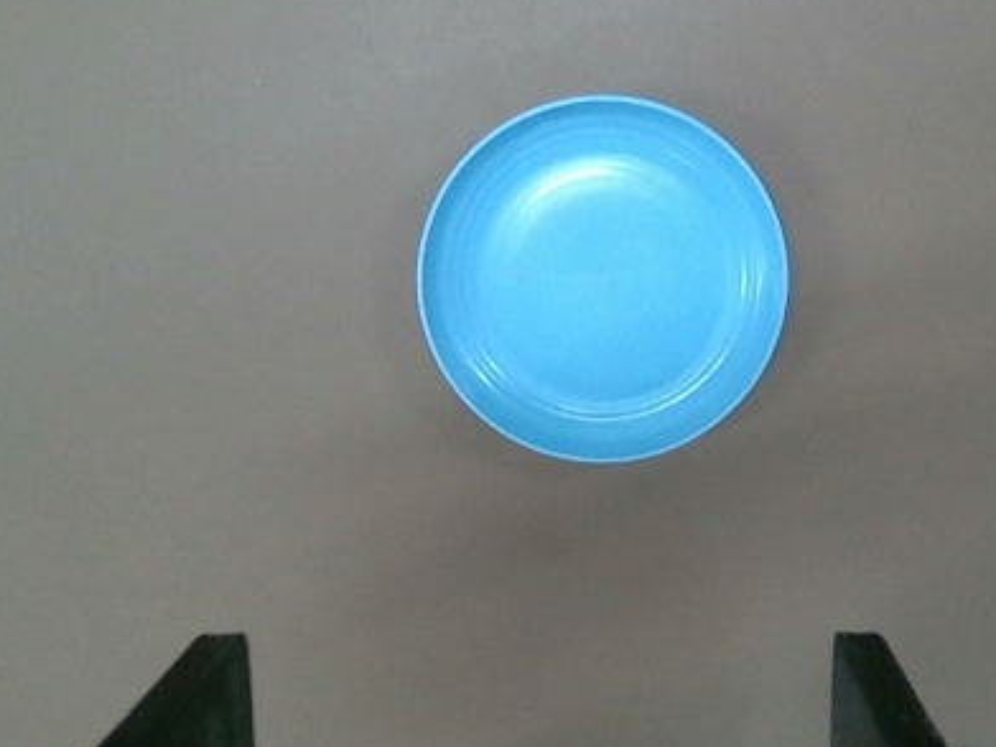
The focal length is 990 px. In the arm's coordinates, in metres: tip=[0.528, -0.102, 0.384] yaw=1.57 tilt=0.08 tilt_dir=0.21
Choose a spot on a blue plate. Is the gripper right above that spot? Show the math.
Blue plate: pixel (602, 258)
Where the gripper would land: (577, 281)
Offset right in the image ≈ 0.014 m
Offset up in the image ≈ 0.013 m
Image right, in the arm's axes = (cos(yaw), sin(yaw)) = (cos(1.57), sin(1.57)) = (0.001, 1.000)
Image up, in the arm's axes = (-sin(yaw), cos(yaw)) = (-1.000, 0.001)
Move = offset right × image right + offset up × image up = 0.014 × (0.001, 1.000) + 0.013 × (-1.000, 0.001) = (-0.013, 0.014) m
Goal = tip + move = (0.528, -0.102) + (-0.013, 0.014) = (0.515, -0.088) m
Distance to move = √((-0.013)² + 0.014²) = 0.019 m
Lined up (within 0.02 m)? 0.019 < 0.02, so yes
